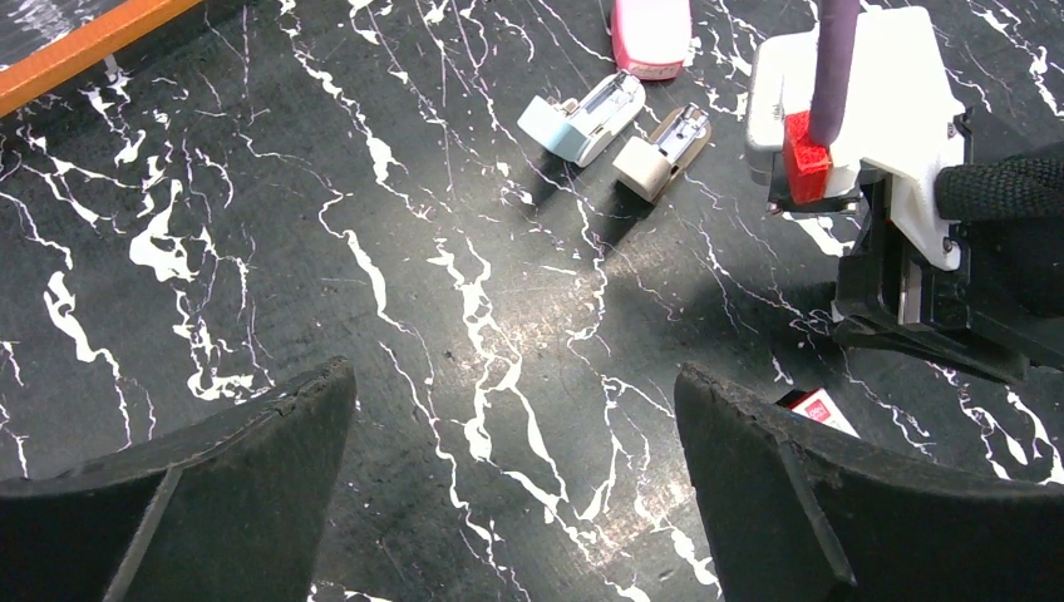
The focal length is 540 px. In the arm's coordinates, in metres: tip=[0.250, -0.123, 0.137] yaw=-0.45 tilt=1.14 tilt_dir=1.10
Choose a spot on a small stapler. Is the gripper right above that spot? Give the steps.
Small stapler: at (651, 159)
Going straight down, the gripper lands at: (501, 406)
Offset right in the image ≈ 0.059 m
Offset up in the image ≈ 0.098 m
Image right, in the arm's axes = (cos(yaw), sin(yaw)) = (cos(-0.45), sin(-0.45)) = (0.900, -0.435)
Image up, in the arm's axes = (-sin(yaw), cos(yaw)) = (0.435, 0.900)
Move = offset right * image right + offset up * image up = 0.059 * (0.900, -0.435) + 0.098 * (0.435, 0.900) = (0.096, 0.063) m
Goal = tip + move = (0.250, -0.123) + (0.096, 0.063) = (0.346, -0.060) m
Length of the move = sqrt(0.096^2 + 0.063^2) = 0.115 m
Lined up (within 0.02 m)? 0.115 >= 0.02, so no
